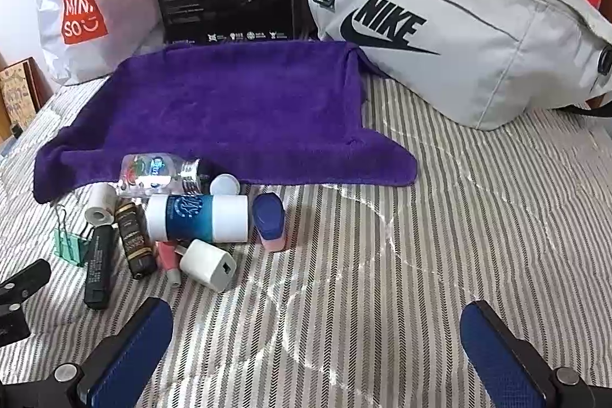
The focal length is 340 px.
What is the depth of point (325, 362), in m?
0.20
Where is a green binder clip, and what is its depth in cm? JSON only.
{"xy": [69, 246], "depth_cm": 24.2}
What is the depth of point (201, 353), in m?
0.20
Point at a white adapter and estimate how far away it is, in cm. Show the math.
Pixel: (208, 265)
Edge pixels: (182, 250), (233, 279)
Span in the image = √((233 - 182)² + (279 - 250)²) = 59 px
Real span ≈ 4.1 cm
Depth = focal length × real span / span in the image = 340 × 4.1 / 59 = 23.6 cm
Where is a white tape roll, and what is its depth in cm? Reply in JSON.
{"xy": [100, 205], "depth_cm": 25.3}
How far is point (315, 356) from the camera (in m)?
0.20
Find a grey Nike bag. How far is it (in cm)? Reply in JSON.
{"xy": [464, 23], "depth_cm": 26.9}
